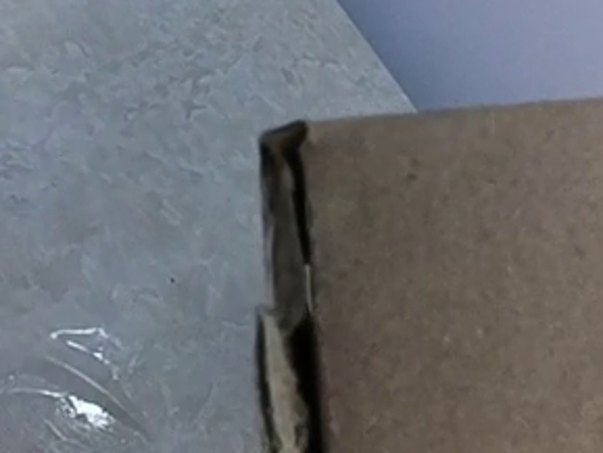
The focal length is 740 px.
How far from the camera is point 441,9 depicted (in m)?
0.821

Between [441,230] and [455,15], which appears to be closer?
[441,230]

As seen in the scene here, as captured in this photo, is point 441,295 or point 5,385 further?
point 5,385

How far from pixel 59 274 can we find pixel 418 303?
36.4cm

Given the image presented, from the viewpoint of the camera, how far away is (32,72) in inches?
17.94

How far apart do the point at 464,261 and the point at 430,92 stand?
2.702ft

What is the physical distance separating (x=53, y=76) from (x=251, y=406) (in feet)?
0.817

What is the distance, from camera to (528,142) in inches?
2.26

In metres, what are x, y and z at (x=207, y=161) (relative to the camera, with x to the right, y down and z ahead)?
(-0.067, -0.045, 0.520)

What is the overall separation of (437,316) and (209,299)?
40.2 centimetres

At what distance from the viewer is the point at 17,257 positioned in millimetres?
377

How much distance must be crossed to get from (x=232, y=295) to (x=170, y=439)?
114mm

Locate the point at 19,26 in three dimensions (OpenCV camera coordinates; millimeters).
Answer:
(-196, -134, 471)

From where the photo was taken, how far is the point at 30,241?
388 mm

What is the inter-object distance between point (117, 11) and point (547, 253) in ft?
1.804

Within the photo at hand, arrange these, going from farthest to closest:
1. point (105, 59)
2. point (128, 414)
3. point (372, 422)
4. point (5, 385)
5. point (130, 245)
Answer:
1. point (105, 59)
2. point (130, 245)
3. point (128, 414)
4. point (5, 385)
5. point (372, 422)

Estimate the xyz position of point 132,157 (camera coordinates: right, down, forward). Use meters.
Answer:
(-0.111, -0.044, 0.474)

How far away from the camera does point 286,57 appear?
67.2cm

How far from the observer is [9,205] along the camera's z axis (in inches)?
15.42

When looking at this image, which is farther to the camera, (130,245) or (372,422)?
(130,245)

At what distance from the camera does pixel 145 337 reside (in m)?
0.403

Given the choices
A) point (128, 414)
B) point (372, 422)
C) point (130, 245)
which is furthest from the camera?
point (130, 245)

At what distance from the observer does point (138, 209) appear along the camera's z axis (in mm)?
453
